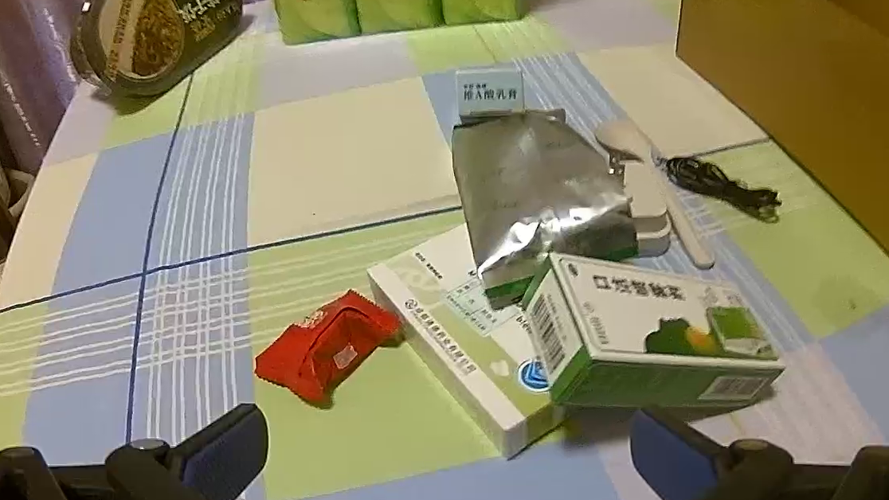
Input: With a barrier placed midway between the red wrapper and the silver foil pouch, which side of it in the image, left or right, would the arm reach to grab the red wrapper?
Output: Left.
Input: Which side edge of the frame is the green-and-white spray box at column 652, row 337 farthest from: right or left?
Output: Left.
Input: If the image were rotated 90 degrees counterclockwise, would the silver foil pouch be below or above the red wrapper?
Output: Above.
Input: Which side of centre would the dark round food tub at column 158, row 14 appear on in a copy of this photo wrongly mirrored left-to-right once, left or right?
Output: Right.
